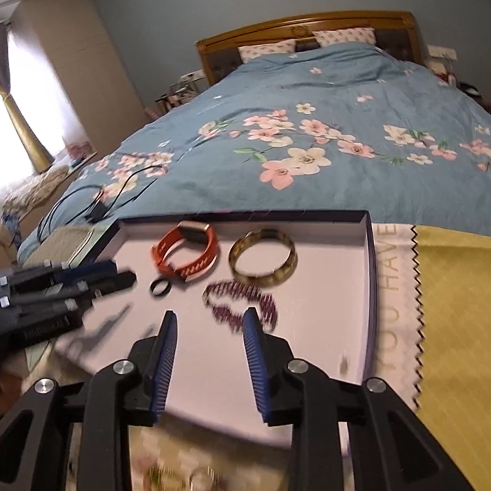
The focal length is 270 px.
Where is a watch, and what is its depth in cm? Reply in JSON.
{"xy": [191, 231], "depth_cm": 27.9}
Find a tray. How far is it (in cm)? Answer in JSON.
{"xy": [328, 301], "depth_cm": 18.6}
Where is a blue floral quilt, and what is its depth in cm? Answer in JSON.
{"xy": [342, 126], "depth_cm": 58.7}
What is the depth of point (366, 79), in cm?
97.1
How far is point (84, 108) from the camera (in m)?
2.025
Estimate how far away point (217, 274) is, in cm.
24.6
